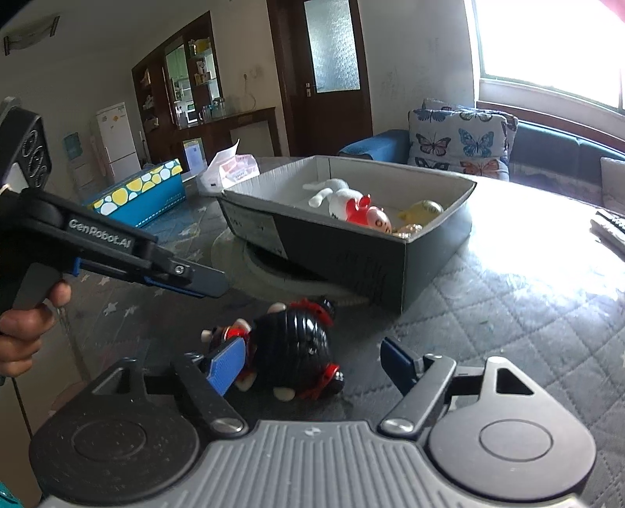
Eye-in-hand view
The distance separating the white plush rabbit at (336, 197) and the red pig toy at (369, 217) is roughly 8.7 centimetres.
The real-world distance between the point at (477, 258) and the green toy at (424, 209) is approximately 8.4 centimetres.
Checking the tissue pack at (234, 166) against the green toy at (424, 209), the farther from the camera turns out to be the tissue pack.
